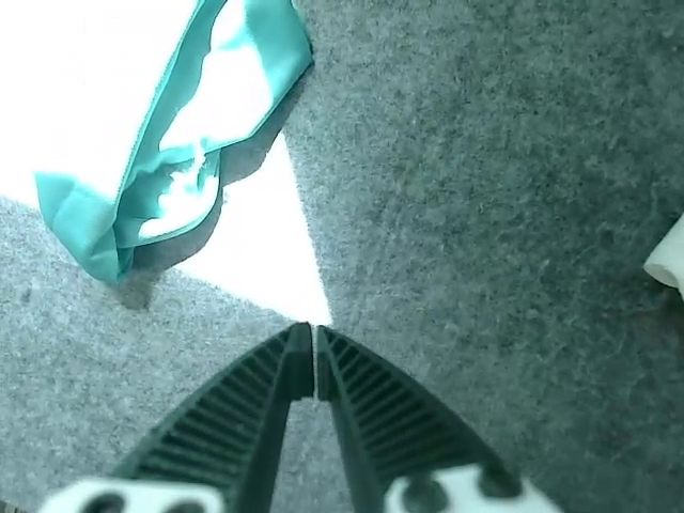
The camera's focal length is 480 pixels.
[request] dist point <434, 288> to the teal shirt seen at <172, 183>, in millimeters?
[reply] 149 millimeters.
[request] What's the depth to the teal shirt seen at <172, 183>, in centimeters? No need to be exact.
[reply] 25 centimeters.
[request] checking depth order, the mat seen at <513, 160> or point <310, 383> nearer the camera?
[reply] Point <310, 383>.
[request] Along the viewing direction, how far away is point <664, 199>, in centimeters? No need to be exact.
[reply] 25 centimeters.
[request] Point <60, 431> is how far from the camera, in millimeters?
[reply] 280 millimeters.
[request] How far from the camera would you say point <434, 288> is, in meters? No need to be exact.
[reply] 0.26 meters.
